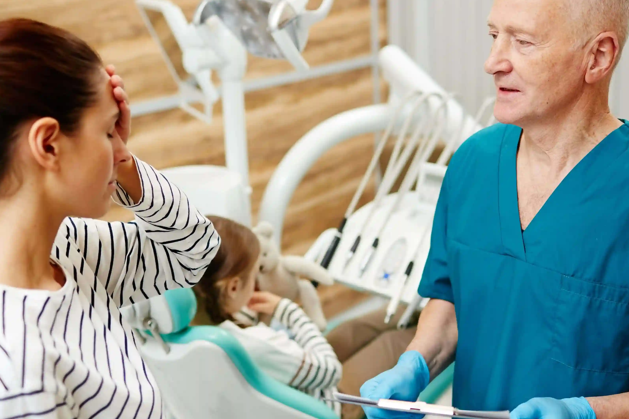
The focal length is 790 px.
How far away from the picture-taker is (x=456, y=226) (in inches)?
53.0

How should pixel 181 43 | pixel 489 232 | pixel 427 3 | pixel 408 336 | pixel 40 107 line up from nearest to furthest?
1. pixel 40 107
2. pixel 489 232
3. pixel 181 43
4. pixel 408 336
5. pixel 427 3

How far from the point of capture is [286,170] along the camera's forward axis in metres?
2.33

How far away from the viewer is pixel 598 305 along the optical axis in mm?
1157

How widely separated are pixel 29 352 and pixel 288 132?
2501 millimetres

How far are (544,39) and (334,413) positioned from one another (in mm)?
934

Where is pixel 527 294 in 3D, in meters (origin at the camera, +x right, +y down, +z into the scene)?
(0.33, 0.13, 1.22)

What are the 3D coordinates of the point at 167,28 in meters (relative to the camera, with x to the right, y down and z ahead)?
(-0.38, -0.47, 2.05)

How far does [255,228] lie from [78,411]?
1.30m

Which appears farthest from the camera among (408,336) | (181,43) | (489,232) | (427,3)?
(427,3)

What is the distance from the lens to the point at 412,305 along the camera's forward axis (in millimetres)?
2234

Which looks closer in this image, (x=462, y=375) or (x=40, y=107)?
(x=40, y=107)

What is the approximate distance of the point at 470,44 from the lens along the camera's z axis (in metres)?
3.36

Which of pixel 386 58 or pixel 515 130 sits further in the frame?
pixel 386 58

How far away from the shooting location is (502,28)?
3.92 ft

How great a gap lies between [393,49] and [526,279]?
1.60m

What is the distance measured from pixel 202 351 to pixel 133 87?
1332 millimetres

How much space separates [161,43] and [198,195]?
446 millimetres

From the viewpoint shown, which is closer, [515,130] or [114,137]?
[114,137]

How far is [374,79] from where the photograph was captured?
148 inches

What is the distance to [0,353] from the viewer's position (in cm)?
85

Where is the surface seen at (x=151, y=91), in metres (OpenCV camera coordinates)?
(-0.55, -0.40, 2.68)

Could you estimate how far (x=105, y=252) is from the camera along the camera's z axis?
3.83ft
